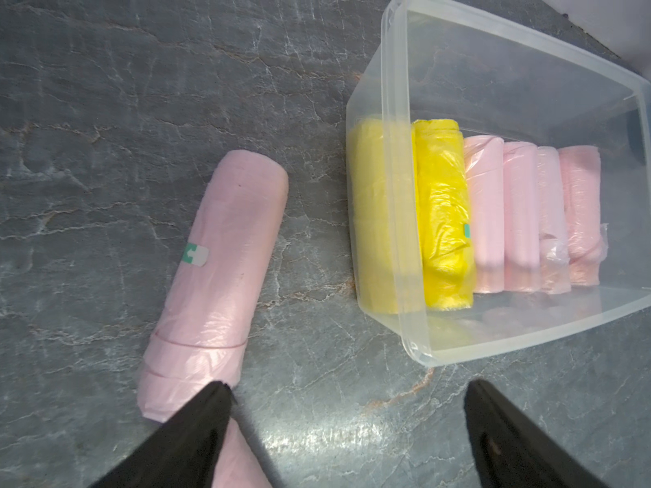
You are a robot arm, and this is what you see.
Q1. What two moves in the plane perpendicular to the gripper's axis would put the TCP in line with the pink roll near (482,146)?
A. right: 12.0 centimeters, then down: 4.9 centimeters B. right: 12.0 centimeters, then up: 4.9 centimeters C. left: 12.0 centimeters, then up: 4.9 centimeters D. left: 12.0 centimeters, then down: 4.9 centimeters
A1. B

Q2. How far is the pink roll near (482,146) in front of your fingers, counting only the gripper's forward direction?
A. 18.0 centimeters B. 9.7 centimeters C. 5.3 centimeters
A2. A

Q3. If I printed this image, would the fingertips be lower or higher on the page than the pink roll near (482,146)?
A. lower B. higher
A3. A

